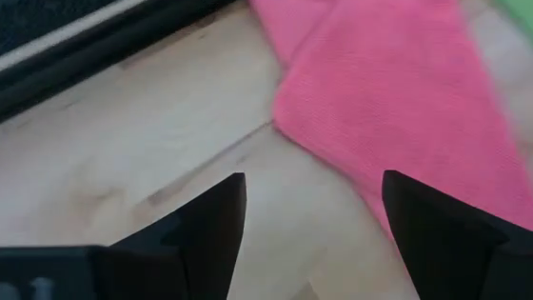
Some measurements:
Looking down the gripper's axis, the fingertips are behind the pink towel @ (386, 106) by 0.11 meters.
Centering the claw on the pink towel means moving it 0.06 meters right and 0.00 meters up.
